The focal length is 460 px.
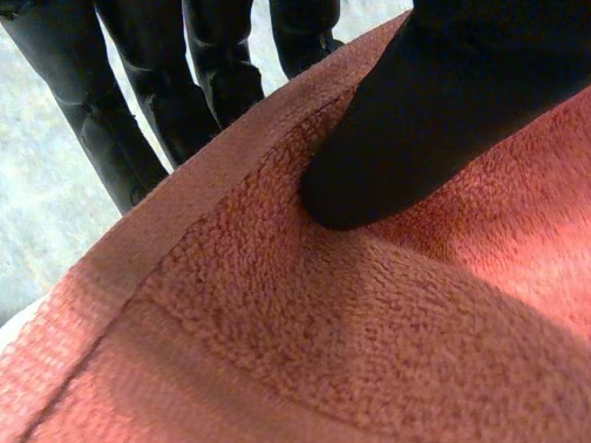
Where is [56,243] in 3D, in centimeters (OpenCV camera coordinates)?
(-33.8, 3.1, 64.0)

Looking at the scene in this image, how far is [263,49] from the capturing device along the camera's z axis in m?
0.653

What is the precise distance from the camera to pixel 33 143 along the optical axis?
23.69 inches

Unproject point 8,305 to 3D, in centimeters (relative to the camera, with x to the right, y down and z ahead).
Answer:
(-41.2, 12.1, 64.2)

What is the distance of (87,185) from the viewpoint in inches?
24.93

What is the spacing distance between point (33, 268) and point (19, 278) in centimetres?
2.4

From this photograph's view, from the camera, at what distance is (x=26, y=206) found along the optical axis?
61.8 cm

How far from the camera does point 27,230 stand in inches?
24.63

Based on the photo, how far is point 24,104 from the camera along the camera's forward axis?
0.588 metres

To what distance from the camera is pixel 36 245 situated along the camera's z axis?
0.634 metres

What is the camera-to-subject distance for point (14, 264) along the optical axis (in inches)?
24.87

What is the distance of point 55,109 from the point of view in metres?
0.600

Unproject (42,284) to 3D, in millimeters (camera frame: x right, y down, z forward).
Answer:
(-365, 91, 649)
